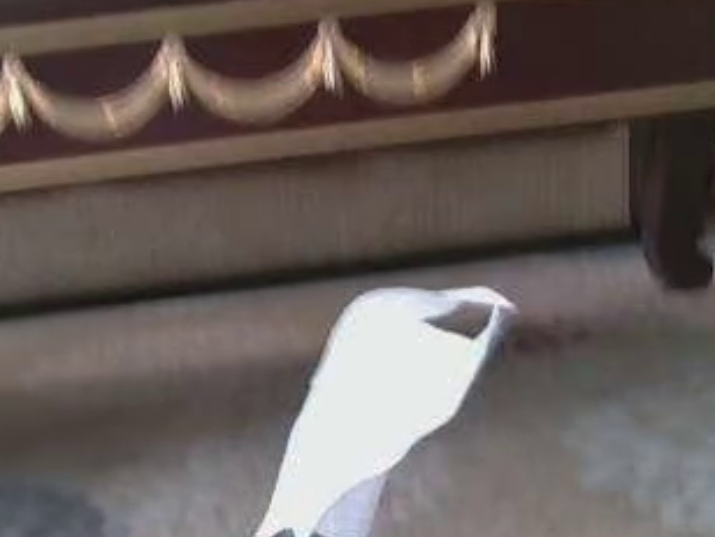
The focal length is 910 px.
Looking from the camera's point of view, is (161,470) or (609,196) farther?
(609,196)

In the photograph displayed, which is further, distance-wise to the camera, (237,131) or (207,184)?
(207,184)

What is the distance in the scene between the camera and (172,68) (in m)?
0.637

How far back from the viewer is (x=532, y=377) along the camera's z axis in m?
1.117

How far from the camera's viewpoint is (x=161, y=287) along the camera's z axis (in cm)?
182.2

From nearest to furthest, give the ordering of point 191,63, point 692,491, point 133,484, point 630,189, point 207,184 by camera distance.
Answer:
point 191,63, point 692,491, point 133,484, point 207,184, point 630,189

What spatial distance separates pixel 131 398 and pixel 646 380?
2.078 ft

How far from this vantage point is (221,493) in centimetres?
82.8

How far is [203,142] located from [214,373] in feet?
2.140

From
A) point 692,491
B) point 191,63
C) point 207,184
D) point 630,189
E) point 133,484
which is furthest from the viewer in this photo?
point 630,189

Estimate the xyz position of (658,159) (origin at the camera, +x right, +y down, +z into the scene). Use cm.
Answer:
(46.6, -16.7, 150.5)

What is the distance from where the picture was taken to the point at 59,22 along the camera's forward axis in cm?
61.6

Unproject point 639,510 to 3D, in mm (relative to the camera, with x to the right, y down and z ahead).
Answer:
(222, 193, 736)

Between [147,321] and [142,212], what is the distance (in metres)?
0.237

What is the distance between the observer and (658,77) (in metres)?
0.709

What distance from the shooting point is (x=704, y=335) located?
1.234 metres

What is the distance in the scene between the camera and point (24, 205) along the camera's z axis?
5.647 ft

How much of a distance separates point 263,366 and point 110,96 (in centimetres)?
69.2

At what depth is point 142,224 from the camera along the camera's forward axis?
1773 mm

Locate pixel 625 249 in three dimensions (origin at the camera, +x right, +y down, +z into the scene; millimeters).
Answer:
(541, -34, 1939)

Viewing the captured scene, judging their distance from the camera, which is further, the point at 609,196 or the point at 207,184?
the point at 609,196

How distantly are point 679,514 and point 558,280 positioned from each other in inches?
38.37

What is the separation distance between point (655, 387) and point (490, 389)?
0.583ft
